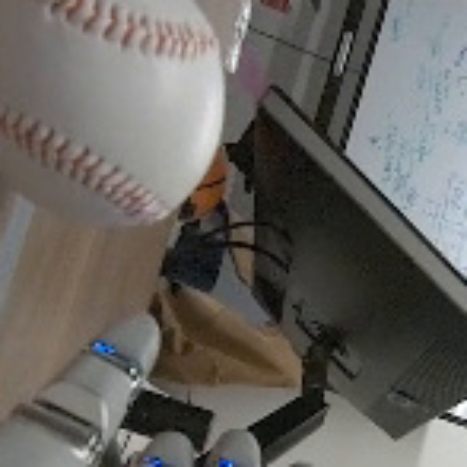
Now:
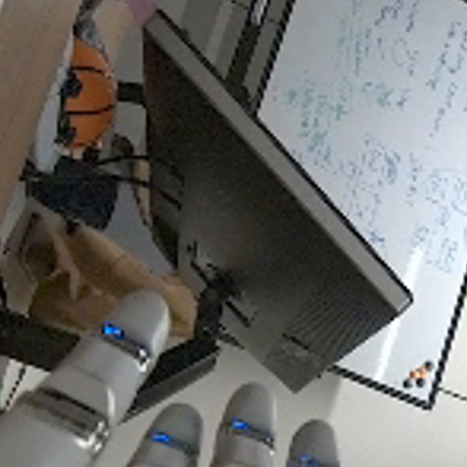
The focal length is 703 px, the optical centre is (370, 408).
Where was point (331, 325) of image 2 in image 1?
[442, 378]
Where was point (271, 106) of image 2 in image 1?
[355, 153]
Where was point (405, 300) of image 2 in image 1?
out of view
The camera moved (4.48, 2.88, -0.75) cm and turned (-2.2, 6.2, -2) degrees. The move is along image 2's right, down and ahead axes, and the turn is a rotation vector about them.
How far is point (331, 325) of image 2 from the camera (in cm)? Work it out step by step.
Same point in image 1: (442, 378)
Lens distortion: small, but non-square pixels can throw off triangulation
Depth by eye ≈ 86.9 cm
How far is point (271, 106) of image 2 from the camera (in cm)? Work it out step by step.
Same point in image 1: (355, 153)
Lens distortion: small, but non-square pixels can throw off triangulation
Depth by eye ≈ 206.1 cm
